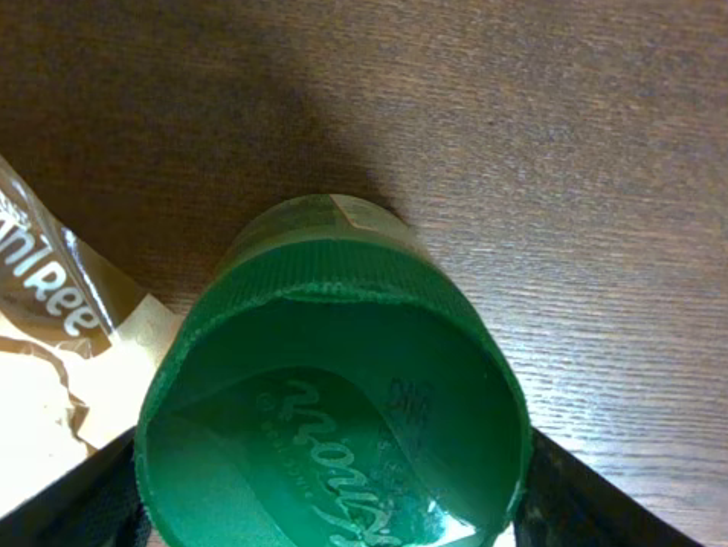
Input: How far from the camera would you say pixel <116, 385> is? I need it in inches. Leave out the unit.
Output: 5.6
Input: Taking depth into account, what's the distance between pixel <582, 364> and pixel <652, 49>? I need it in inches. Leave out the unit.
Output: 4.1
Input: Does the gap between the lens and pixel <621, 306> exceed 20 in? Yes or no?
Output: No.
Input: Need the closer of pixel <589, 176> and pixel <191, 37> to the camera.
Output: pixel <191, 37>
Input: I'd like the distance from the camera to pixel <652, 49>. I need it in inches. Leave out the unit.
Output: 6.0
